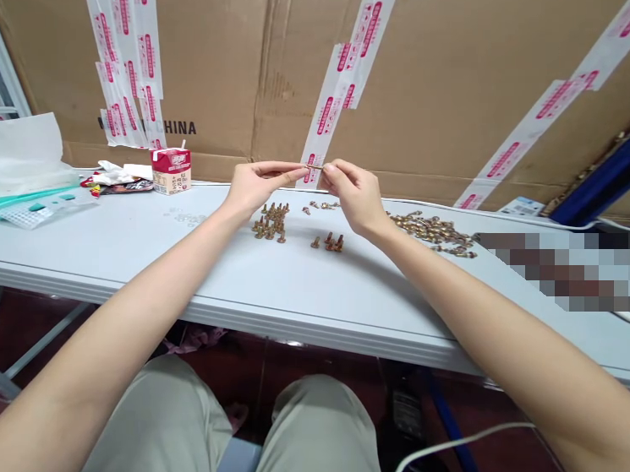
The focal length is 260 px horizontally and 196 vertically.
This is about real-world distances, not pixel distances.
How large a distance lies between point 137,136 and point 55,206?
28.8 cm

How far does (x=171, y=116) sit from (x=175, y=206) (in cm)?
25.6

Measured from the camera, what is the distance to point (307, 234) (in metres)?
0.400

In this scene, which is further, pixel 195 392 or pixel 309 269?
pixel 195 392

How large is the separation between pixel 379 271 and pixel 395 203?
0.260 meters

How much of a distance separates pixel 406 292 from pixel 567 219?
1.611 ft

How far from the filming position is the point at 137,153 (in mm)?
497

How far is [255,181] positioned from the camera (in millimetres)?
283

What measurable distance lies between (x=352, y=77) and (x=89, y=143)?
0.562 m

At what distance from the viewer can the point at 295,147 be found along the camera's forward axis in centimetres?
51.1

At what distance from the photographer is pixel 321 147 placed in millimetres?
515

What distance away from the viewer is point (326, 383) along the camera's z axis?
1.771ft

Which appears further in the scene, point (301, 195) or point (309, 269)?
point (301, 195)

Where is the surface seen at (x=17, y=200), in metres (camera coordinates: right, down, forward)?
(-0.404, -0.060, 0.261)

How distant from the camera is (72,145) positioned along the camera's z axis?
0.454 metres

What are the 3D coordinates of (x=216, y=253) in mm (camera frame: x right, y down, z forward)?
(-100, 24, 258)

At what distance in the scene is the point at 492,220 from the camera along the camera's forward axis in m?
0.591

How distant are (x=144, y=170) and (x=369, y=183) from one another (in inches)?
17.85

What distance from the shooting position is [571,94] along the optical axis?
0.499 m

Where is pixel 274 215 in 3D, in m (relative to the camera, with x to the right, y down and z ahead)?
(-0.067, -0.045, 0.433)
